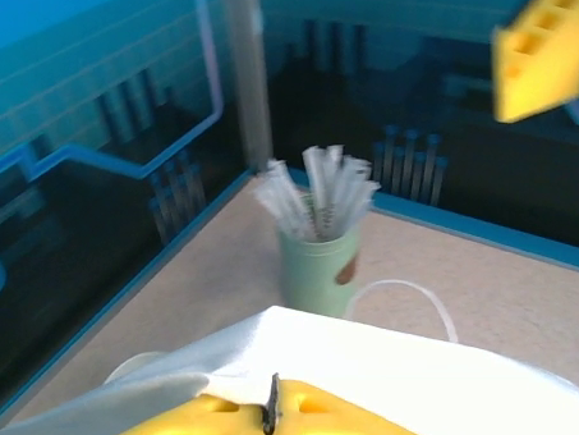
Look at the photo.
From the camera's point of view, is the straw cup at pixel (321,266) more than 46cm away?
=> Yes
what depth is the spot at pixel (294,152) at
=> 100.3cm
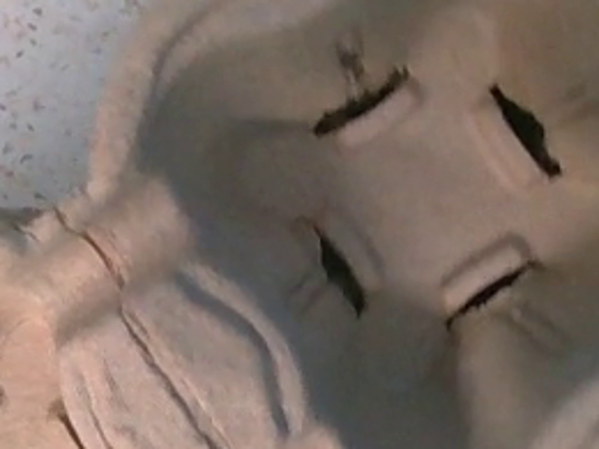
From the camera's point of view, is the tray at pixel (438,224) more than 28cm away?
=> No
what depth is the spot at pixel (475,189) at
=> 18.2cm
